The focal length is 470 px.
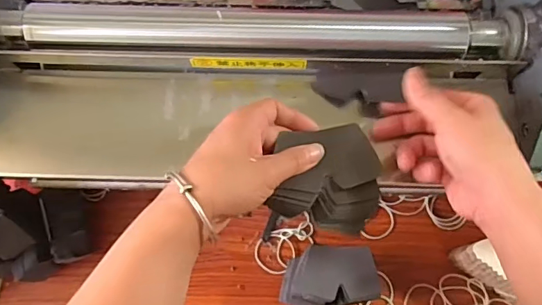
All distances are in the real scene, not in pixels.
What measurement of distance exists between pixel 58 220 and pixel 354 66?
1.246 feet

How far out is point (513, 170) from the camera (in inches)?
12.75

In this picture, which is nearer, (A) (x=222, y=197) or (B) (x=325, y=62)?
(A) (x=222, y=197)

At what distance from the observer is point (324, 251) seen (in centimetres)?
51.9

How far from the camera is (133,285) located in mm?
295

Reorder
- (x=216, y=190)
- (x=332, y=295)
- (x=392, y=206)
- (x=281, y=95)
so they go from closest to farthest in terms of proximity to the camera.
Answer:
(x=216, y=190)
(x=281, y=95)
(x=332, y=295)
(x=392, y=206)

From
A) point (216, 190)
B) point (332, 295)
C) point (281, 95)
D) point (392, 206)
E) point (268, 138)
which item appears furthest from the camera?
point (392, 206)

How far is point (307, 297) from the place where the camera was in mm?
529

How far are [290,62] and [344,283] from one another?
0.251 meters

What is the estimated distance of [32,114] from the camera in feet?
1.429

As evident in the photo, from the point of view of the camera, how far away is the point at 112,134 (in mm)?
431

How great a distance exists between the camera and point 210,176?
31.4cm

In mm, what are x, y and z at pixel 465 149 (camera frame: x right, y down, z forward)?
(138, -3, 332)

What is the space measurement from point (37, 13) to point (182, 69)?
0.425 feet

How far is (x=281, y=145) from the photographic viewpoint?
15.14 inches

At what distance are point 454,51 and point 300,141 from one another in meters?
0.157

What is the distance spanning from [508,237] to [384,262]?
0.271 metres

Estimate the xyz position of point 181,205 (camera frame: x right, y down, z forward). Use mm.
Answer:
(-57, 34, 307)

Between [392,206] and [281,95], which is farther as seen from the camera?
[392,206]

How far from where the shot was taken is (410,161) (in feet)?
1.227

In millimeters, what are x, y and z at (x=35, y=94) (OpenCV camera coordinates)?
(-217, -54, 437)

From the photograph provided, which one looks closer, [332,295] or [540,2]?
[540,2]

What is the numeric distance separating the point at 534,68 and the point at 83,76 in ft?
1.321
